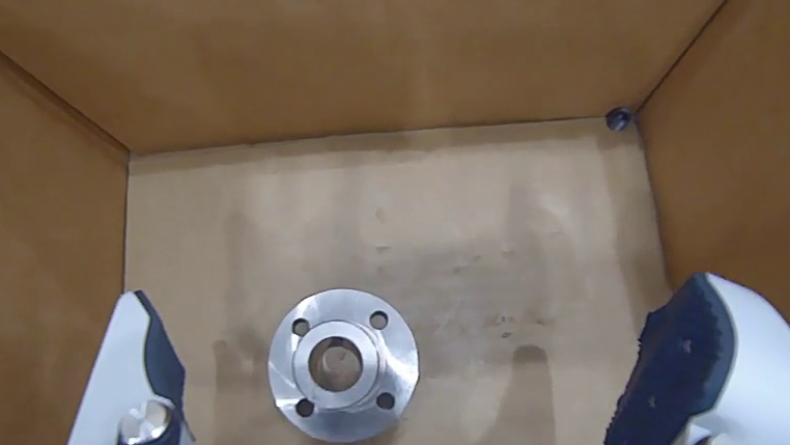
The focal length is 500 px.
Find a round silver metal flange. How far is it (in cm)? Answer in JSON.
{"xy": [340, 355], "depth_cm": 19.3}
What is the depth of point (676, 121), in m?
0.174
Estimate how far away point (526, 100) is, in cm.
18.8
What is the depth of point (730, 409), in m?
0.071
